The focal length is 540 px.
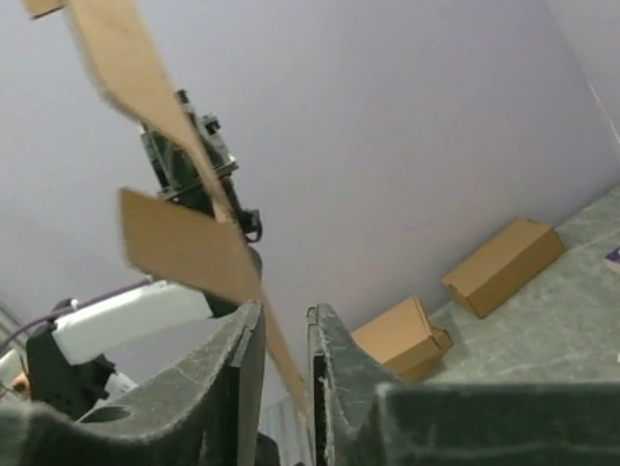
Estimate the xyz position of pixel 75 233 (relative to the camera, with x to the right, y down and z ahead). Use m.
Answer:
(-0.387, 0.001, 0.887)

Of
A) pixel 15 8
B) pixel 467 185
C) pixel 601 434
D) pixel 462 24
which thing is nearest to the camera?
pixel 601 434

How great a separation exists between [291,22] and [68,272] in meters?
0.546

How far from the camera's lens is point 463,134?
92.0 cm

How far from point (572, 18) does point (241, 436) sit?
936 millimetres

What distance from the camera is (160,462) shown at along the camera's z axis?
0.158ft

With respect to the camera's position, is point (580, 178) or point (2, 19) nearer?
point (2, 19)

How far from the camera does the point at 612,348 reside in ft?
2.206

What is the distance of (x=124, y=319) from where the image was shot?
0.602 metres

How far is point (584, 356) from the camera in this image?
0.688 metres

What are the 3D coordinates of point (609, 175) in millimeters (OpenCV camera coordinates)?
(540, -103, 975)

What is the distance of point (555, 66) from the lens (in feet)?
2.975

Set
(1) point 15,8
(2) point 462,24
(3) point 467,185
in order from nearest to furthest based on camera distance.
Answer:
1. (1) point 15,8
2. (2) point 462,24
3. (3) point 467,185

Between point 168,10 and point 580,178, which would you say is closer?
point 168,10

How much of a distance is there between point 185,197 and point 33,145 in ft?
1.552

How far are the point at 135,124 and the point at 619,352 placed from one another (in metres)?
0.753

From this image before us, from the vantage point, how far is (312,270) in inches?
37.80

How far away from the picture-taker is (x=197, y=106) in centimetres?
85.5

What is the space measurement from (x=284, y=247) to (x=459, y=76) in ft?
1.335

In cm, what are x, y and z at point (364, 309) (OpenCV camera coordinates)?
(9.9, 14.0, 98.9)

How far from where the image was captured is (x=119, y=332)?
608 mm

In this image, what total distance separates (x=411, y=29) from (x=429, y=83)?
0.089m
